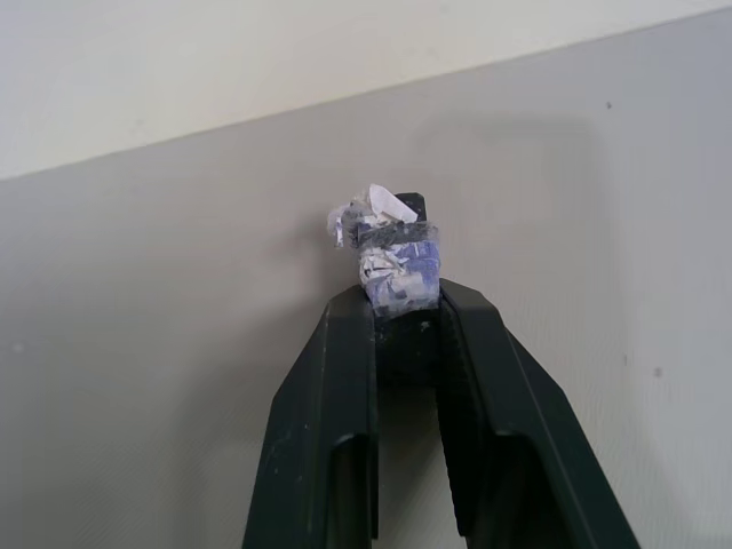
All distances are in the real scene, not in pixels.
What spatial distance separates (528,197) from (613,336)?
3.9 centimetres

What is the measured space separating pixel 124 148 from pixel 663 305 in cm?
15.3

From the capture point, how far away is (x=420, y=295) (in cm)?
8.4

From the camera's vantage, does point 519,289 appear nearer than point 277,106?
Yes

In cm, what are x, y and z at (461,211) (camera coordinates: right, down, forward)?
(2.5, -1.5, 11.1)

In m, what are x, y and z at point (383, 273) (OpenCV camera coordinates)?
(0.004, 0.000, 0.084)

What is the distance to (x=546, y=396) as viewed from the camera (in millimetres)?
64

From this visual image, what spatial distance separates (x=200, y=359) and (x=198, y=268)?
0.081 ft

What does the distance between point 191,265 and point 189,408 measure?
36 millimetres

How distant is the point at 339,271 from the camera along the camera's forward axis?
0.355ft

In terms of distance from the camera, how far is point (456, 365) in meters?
0.070

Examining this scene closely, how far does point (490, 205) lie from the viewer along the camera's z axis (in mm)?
112

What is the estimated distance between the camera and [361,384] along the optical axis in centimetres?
6.4

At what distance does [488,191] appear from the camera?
114mm

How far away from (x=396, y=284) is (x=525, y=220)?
0.148 feet

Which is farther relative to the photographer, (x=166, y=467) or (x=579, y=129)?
(x=579, y=129)

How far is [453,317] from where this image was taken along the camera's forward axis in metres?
0.075

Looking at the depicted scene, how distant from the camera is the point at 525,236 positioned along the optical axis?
0.108 m

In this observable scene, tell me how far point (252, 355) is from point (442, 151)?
72mm

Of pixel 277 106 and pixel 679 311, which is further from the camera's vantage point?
pixel 277 106

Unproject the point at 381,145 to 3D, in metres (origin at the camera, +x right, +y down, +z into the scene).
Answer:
(0.006, -0.035, 0.125)
